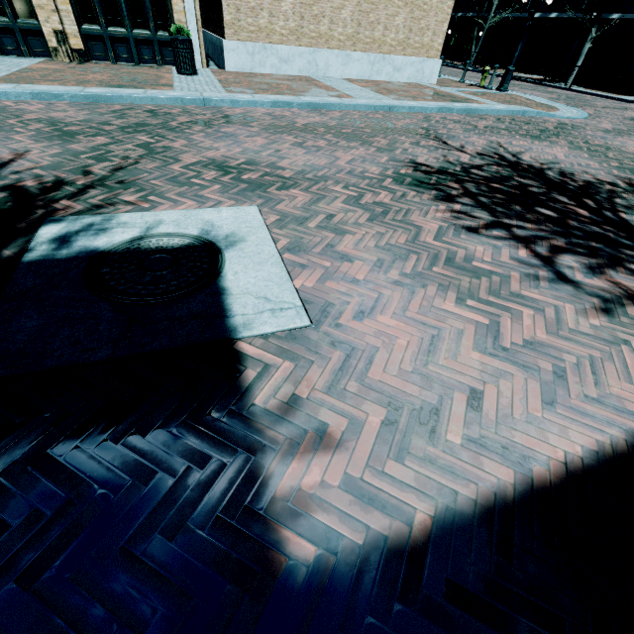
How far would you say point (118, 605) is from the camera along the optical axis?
1.14 metres

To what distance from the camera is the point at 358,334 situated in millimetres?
2258

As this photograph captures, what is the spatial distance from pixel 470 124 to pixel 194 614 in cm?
1070

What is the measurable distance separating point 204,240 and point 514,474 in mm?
2932

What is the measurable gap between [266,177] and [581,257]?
12.7 ft

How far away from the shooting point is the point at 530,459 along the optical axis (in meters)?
1.67

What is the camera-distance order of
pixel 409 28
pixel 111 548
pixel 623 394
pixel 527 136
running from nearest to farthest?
1. pixel 111 548
2. pixel 623 394
3. pixel 527 136
4. pixel 409 28

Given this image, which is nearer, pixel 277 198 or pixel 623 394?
pixel 623 394

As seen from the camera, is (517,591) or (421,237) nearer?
(517,591)

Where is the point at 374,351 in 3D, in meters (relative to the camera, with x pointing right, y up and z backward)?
(0.39, -0.23, -2.15)

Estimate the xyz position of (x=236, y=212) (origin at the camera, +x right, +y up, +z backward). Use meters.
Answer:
(-0.89, 1.15, -3.50)

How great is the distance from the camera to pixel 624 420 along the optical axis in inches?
74.8

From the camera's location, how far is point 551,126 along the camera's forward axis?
9.33 metres

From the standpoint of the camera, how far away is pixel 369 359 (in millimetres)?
2096

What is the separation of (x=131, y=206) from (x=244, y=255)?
1.58 m

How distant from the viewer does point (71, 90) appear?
6879 millimetres

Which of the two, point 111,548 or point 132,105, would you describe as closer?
point 111,548

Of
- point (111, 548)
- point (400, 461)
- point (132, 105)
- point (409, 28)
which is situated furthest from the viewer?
point (409, 28)

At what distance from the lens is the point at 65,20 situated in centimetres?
983

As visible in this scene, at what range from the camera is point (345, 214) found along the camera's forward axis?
371 centimetres

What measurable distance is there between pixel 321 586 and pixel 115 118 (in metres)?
7.83

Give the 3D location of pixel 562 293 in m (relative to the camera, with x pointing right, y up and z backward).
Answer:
(2.21, 0.21, -2.85)

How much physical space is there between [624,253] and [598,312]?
1541 mm
